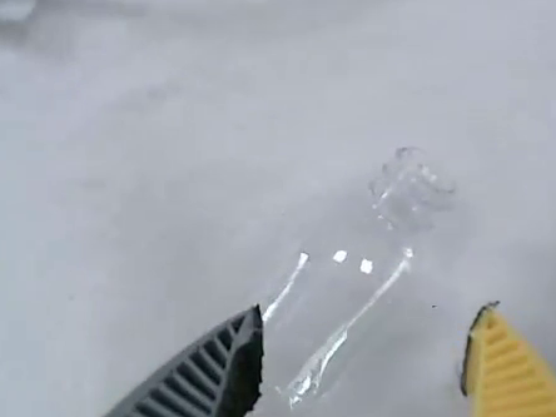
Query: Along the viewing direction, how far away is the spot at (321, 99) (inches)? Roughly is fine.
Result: 7
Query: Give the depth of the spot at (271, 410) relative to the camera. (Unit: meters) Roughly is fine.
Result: 0.22
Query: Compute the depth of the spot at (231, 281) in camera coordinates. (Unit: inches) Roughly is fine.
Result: 8
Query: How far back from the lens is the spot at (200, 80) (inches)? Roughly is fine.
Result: 7
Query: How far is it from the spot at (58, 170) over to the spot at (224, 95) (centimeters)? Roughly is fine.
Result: 7
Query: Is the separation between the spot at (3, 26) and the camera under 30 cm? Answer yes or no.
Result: Yes.
